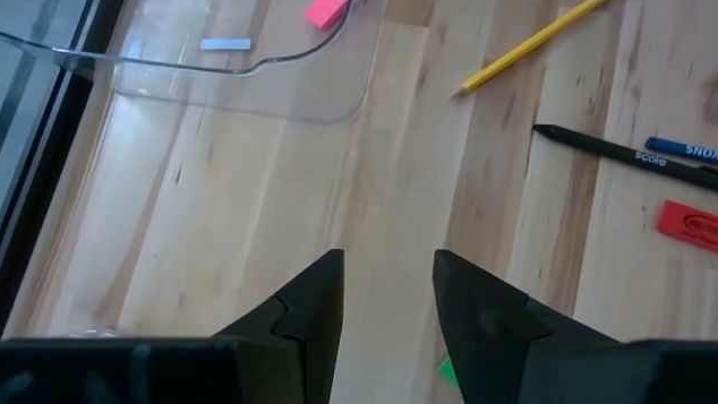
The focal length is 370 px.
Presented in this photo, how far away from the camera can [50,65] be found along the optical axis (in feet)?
1.01

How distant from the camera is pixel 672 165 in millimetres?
226

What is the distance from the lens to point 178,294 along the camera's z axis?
0.27 meters

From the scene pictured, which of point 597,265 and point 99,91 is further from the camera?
point 99,91

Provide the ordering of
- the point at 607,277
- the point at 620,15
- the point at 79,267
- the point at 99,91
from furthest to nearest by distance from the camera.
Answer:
the point at 99,91, the point at 79,267, the point at 620,15, the point at 607,277

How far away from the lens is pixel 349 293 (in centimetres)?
25.1

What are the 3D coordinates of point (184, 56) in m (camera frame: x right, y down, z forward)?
(-0.145, -0.121, 0.303)

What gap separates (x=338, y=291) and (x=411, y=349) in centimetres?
16.7

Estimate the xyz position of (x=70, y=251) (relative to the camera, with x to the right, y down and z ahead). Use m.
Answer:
(-0.229, 0.040, 0.290)

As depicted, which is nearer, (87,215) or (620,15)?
(620,15)

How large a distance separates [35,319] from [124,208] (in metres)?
0.11

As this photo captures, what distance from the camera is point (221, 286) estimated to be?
0.27 metres

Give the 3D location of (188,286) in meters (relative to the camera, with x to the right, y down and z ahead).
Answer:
(-0.126, 0.063, 0.270)

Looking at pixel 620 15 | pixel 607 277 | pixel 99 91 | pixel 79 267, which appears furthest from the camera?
pixel 99 91

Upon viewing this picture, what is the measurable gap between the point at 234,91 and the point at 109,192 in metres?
0.13

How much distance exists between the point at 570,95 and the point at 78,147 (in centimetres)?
38.5

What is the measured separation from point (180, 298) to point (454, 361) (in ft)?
0.79

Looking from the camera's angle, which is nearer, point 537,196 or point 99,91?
point 537,196

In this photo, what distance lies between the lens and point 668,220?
224 millimetres

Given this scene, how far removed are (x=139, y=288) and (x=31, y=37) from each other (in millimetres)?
248

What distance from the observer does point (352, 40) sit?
0.28 m

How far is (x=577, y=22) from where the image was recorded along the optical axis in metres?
0.26

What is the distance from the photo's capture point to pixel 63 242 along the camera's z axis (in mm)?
293
